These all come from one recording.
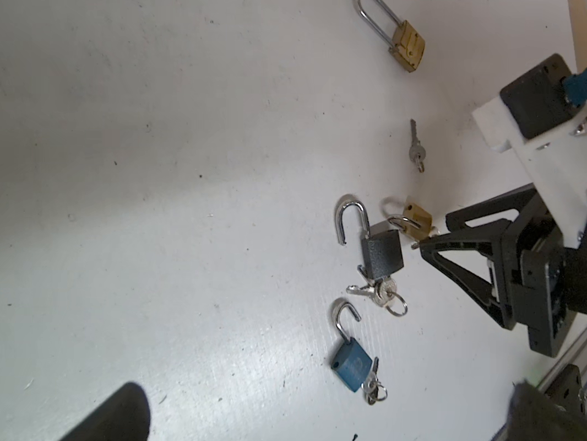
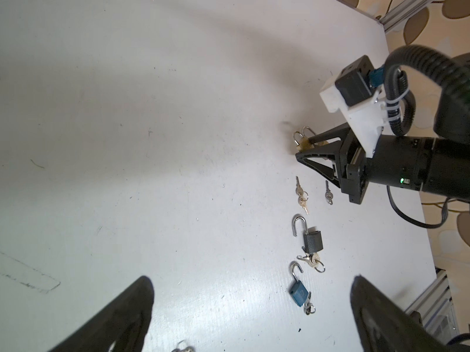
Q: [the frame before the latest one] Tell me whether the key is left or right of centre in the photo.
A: right
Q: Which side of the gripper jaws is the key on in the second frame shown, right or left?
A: right
